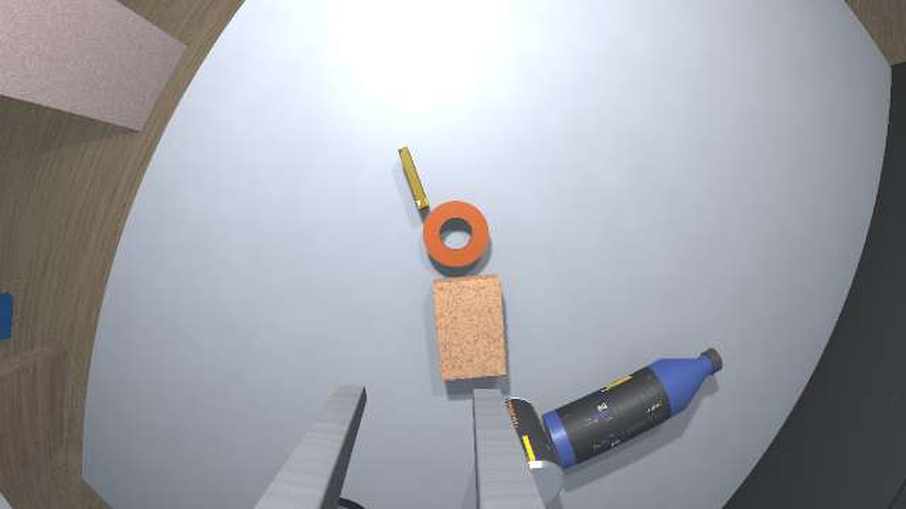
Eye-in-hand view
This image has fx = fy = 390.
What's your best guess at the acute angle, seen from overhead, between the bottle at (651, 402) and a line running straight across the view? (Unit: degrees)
22

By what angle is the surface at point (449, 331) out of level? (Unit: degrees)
0

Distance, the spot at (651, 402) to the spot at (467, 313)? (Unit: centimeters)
21.5

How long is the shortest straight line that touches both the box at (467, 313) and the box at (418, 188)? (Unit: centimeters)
7.1

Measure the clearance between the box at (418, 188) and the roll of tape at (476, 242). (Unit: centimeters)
0.6

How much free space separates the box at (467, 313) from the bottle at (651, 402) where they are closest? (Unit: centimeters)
6.9

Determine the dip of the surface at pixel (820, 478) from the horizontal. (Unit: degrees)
90

